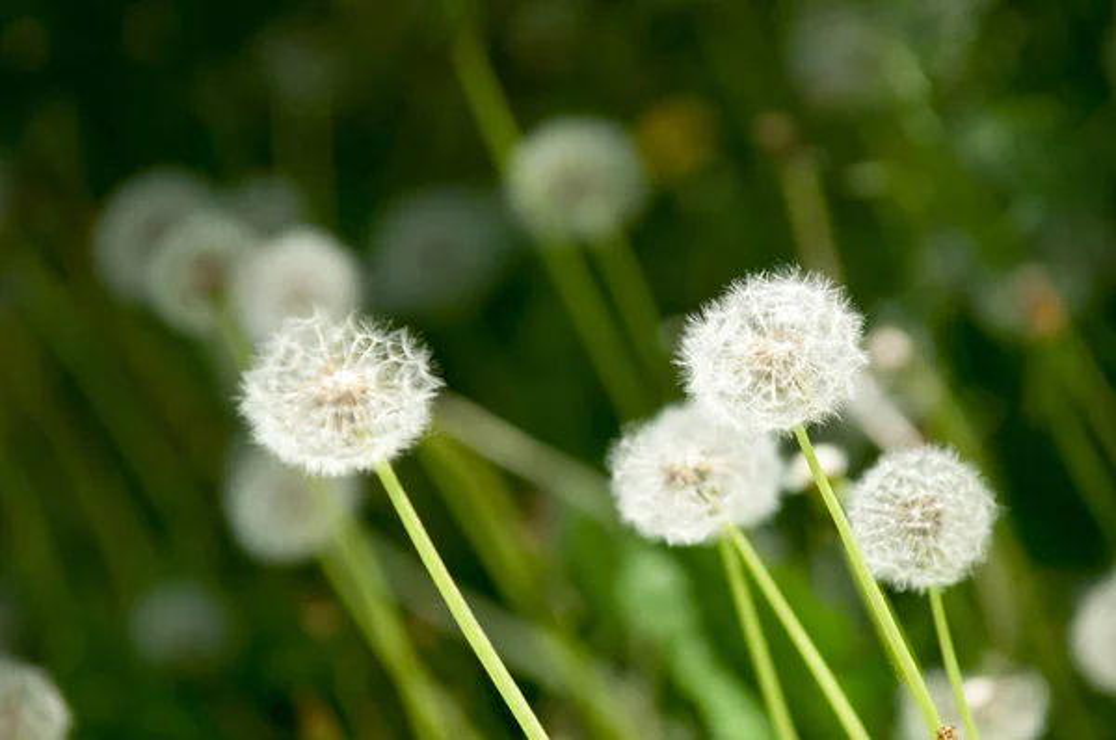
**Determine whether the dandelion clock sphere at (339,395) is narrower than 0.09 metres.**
yes

